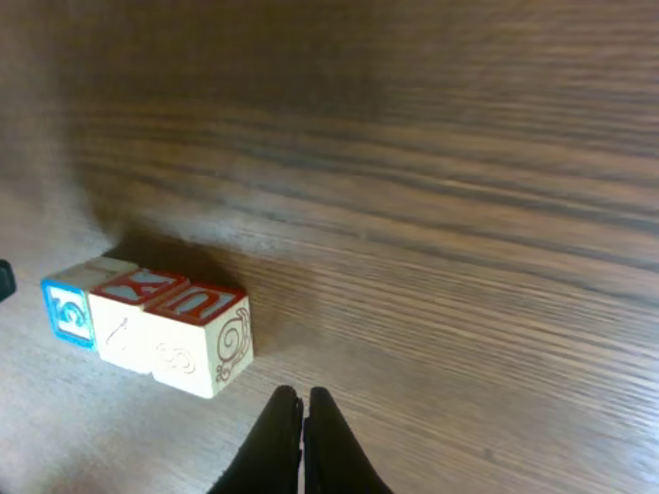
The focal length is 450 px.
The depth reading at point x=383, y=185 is 6 inches.
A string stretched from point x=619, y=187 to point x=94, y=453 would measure 12 inches.
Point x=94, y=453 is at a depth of 11 inches.
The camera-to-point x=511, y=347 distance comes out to 6 inches.
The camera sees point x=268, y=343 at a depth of 7 inches.
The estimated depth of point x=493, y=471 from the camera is 6 inches.
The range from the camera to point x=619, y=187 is 5 inches.
